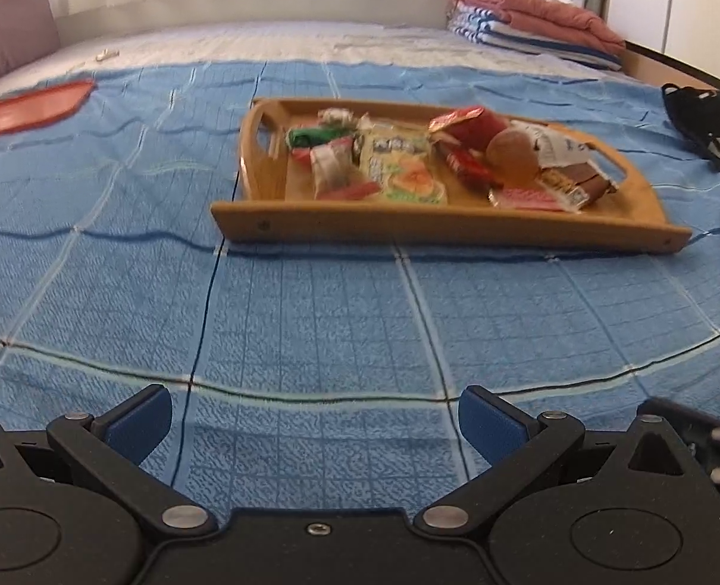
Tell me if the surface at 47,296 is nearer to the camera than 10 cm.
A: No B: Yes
A
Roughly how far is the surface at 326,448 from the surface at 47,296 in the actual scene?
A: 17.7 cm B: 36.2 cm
A
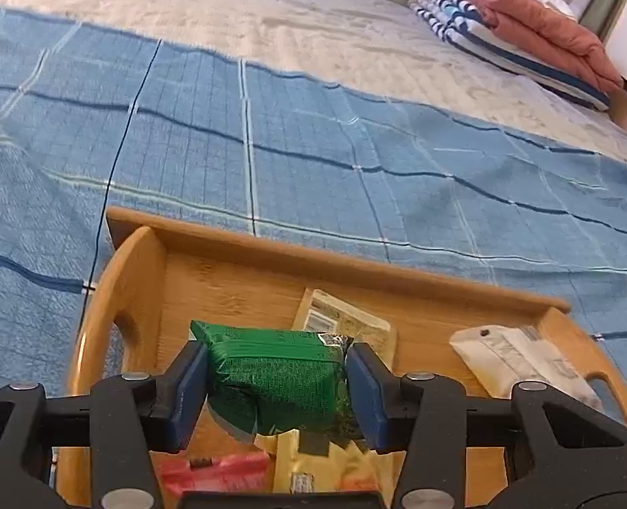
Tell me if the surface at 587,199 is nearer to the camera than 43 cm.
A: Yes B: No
B
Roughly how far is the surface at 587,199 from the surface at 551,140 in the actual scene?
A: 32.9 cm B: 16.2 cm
B
